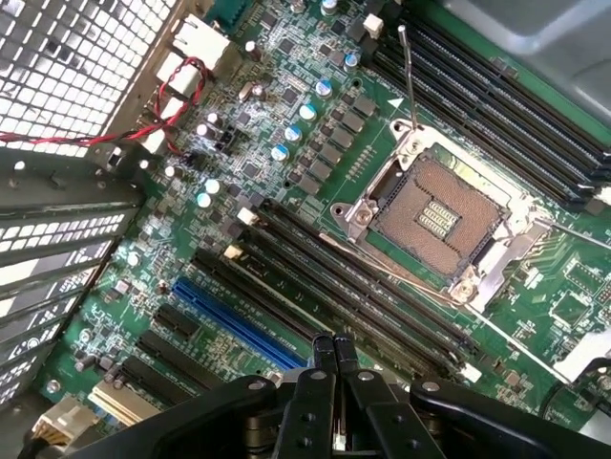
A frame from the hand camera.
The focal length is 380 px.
How far into the scene is the point at [106, 380], counting from the camera?
(a) 0.22 m
(b) 0.15 m
(c) 0.06 m
(d) 0.10 m
a

I'd like the distance from the camera to the point at [535, 344].
(a) 0.21 m
(b) 0.10 m
a

How far does the camera sit from the point at [435, 160]?
(a) 0.87 m
(b) 0.42 m
(c) 1.80 m
(d) 0.20 m
d

